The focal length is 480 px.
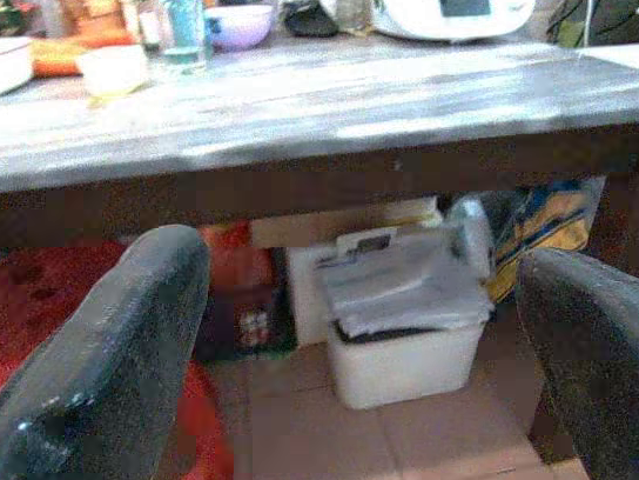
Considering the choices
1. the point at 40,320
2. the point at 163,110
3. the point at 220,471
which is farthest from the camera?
the point at 220,471

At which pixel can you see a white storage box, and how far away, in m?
(403, 330), 0.910 m

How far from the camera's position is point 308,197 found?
0.497m

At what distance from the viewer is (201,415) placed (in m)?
0.791

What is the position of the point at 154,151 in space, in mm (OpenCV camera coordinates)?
(-146, -79, 426)

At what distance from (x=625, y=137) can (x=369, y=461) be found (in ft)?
2.375

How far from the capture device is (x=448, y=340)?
92.9cm

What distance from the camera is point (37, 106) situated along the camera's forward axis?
58.6 cm

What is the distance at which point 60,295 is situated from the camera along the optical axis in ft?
2.256

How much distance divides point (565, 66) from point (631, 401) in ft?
2.258

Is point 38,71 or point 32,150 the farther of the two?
point 38,71

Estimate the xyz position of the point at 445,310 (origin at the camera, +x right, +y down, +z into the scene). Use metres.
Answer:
(0.242, 0.133, 0.909)

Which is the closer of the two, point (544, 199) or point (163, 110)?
point (163, 110)

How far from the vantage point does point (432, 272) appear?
980mm

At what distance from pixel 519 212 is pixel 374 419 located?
540mm

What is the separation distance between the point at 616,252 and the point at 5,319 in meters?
0.829

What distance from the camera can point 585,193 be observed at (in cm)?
91.1

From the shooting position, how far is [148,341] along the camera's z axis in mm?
71
